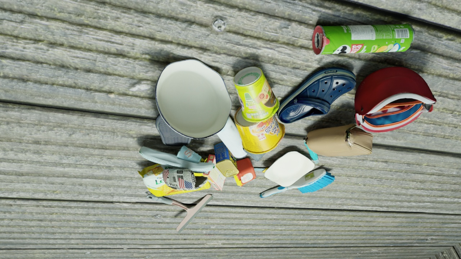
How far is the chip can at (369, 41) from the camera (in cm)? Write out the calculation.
Opposite edges: (312, 40), (414, 38)
True size across the view: about 25.4 cm
Size in pixels = sqrt((414 - 312)^2 + (40 - 38)^2) = 102 px
Focal length: about 330 px
Depth = focal length * true size / size in pixels = 330 * 25.4 / 102 = 82.2 cm
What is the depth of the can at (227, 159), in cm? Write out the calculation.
Opposite edges: (214, 145), (236, 174)
True size across the view: about 12.6 cm
Size in pixels = sqrt((236 - 214)^2 + (174 - 145)^2) = 36 px
Depth = focal length * true size / size in pixels = 330 * 12.6 / 36 = 115.5 cm
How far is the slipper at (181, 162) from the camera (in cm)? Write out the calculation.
Opposite edges: (139, 152), (211, 170)
True size across the view: about 23.9 cm
Size in pixels = sqrt((211 - 139)^2 + (170 - 152)^2) = 74 px
Depth = focal length * true size / size in pixels = 330 * 23.9 / 74 = 106.6 cm
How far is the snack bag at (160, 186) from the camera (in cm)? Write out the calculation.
Opposite edges: (143, 168), (206, 189)
True size across the view: about 24.0 cm
Size in pixels = sqrt((206 - 143)^2 + (189 - 168)^2) = 66 px
Depth = focal length * true size / size in pixels = 330 * 24.0 / 66 = 120.0 cm
